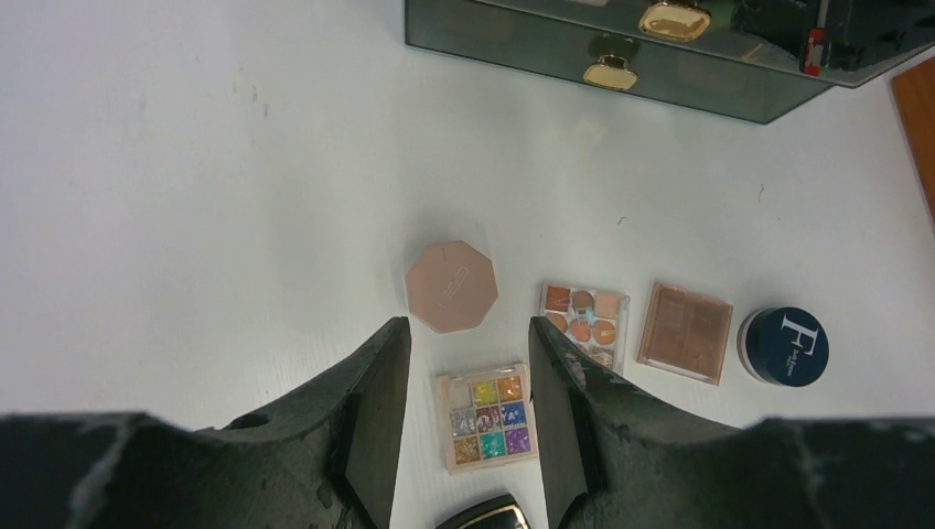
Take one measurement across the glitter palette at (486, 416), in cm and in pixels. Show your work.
Real size: about 6.7 cm
Opposite edges: (480, 373), (494, 465)
Size in the image = sqrt((494 - 480)^2 + (465 - 373)^2) = 93 px
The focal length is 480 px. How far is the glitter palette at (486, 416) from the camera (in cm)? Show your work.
Distance from the camera = focal length * real size / size in the image = 480 * 6.7 / 93 = 34.6 cm
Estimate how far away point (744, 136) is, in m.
0.426
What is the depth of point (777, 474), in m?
0.033
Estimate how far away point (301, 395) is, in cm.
8.6
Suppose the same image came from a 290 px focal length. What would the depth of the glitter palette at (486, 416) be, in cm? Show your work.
Distance from the camera = focal length * real size / size in the image = 290 * 6.7 / 93 = 20.9 cm
